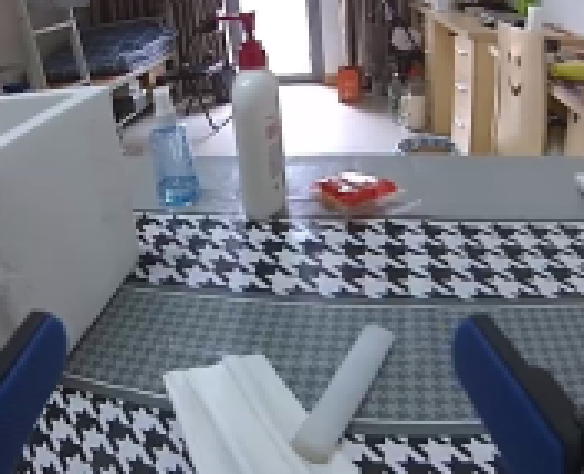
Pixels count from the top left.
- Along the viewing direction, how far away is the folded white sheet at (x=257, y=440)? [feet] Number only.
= 0.8
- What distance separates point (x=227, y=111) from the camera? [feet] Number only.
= 11.0
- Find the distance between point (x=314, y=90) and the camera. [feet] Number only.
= 12.2
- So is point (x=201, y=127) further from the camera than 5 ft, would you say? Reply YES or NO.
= YES
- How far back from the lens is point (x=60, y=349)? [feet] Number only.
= 0.3
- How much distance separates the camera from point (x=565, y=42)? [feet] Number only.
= 5.0
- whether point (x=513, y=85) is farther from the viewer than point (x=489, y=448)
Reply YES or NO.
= YES
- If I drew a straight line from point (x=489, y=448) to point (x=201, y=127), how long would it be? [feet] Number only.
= 10.1
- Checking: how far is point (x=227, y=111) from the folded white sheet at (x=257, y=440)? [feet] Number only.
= 10.9
